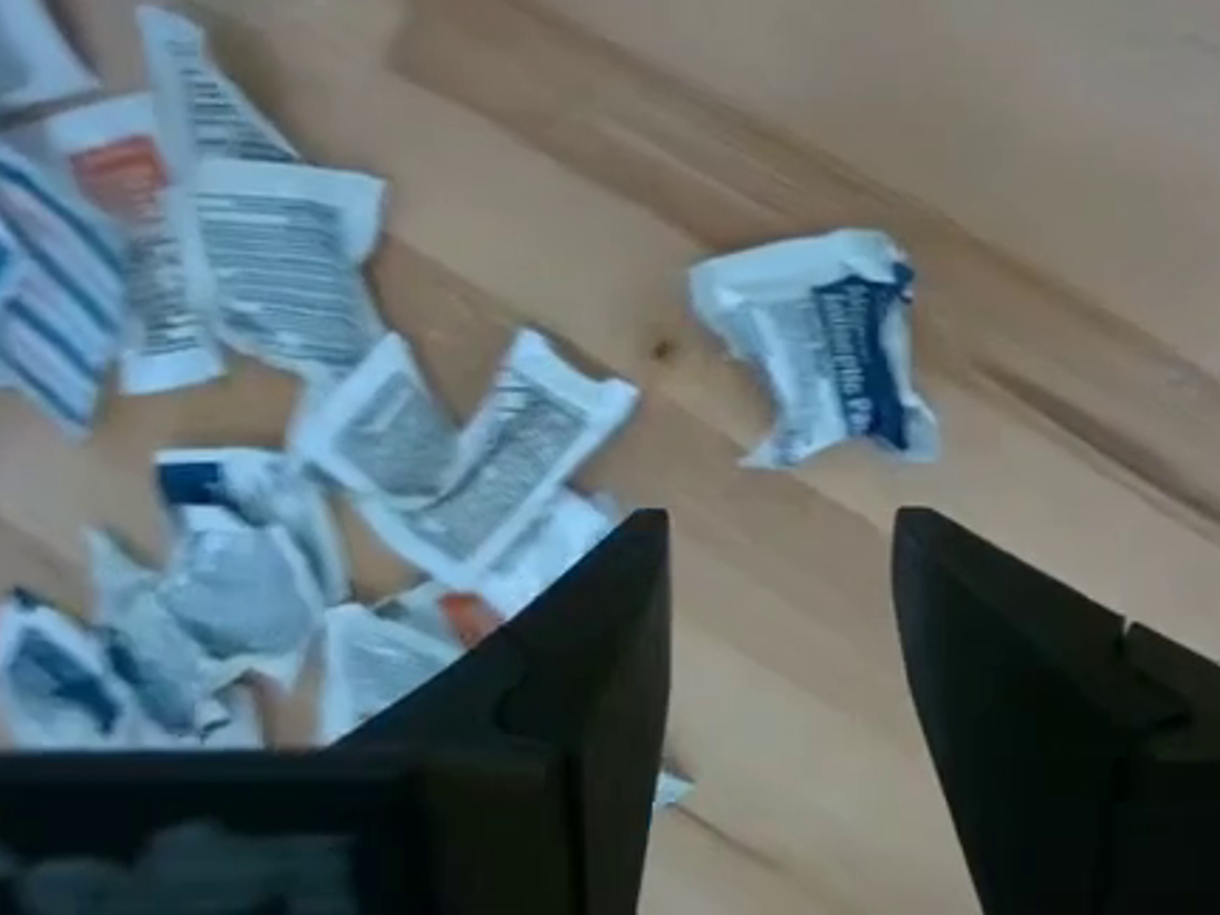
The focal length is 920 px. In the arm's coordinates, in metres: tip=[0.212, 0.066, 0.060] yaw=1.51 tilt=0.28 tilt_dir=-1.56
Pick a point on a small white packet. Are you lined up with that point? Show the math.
Small white packet: at (806, 297)
Going straight down, the gripper lands at: (876, 369)
Error right in the image ≈ -0.014 m
Error up in the image ≈ 0.012 m
Image right, in the arm's axes = (cos(yaw), sin(yaw)) = (cos(1.51), sin(1.51)) = (0.061, 0.998)
Image up, in the arm's axes = (-sin(yaw), cos(yaw)) = (-0.998, 0.061)
Move = error right · image right + error up · image up = -0.014 · (0.061, 0.998) + 0.012 · (-0.998, 0.061) = (-0.013, -0.013) m
New position = tip + move = (0.212, 0.066) + (-0.013, -0.013) = (0.199, 0.053) m
Distance to move = √((-0.013)² + (-0.013)²) = 0.018 m
Lined up (within 0.02 m)? 0.018 < 0.02, so yes
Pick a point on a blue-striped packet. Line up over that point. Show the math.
Blue-striped packet: at (57, 323)
Going straight down, the gripper lands at: (876, 369)
Error right in the image ≈ -0.181 m
Error up in the image ≈ -0.003 m
Image right, in the arm's axes = (cos(yaw), sin(yaw)) = (cos(1.51), sin(1.51)) = (0.061, 0.998)
Image up, in the arm's axes = (-sin(yaw), cos(yaw)) = (-0.998, 0.061)
Move = error right · image right + error up · image up = -0.181 · (0.061, 0.998) + (-0.003) · (-0.998, 0.061) = (-0.008, -0.181) m
New position = tip + move = (0.212, 0.066) + (-0.008, -0.181) = (0.204, -0.115) m
Distance to move = √((-0.008)² + (-0.181)²) = 0.181 m
Lined up already (within 0.02 m)? 0.181 ≥ 0.02, so no
